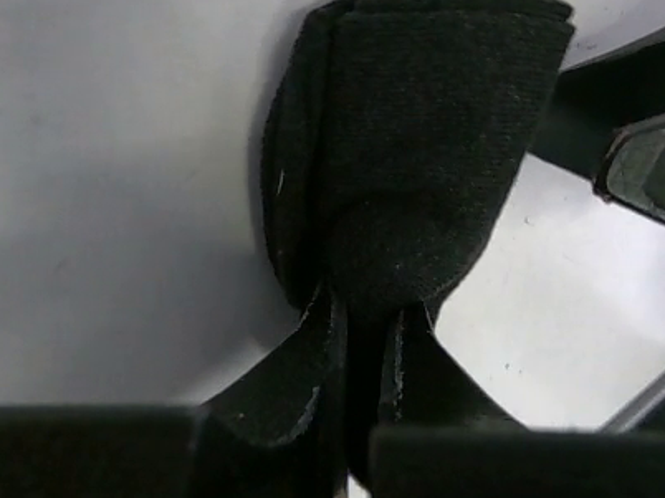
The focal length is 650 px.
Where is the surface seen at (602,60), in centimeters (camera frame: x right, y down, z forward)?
(7.8, -5.5, 17.7)

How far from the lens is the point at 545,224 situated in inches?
9.39

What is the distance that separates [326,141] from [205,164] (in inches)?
1.03

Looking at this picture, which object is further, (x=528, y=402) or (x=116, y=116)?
(x=528, y=402)

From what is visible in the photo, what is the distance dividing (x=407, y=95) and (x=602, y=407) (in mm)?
277

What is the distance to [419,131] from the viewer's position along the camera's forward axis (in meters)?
0.134

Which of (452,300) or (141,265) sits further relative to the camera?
(452,300)

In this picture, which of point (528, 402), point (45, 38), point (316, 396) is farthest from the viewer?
point (528, 402)

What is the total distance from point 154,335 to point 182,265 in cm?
1.7

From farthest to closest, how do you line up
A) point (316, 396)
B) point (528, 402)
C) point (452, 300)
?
point (528, 402) → point (452, 300) → point (316, 396)

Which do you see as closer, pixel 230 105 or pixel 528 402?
pixel 230 105

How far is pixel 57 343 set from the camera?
0.135 metres

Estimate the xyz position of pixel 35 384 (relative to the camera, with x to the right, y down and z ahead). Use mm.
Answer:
(-58, 26, 135)

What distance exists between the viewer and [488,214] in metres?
0.139

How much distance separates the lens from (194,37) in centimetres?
12.9

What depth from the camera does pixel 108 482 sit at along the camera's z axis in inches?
1.32

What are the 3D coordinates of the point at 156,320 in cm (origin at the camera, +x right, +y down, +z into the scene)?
(-3.8, 1.5, 14.7)

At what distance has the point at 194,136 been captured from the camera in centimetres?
13.7

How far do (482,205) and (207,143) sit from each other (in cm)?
6.0

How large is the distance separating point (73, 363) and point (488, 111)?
0.327ft

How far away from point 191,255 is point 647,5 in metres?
0.198

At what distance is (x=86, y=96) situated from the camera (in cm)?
12.1

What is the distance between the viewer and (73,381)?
14.0 cm
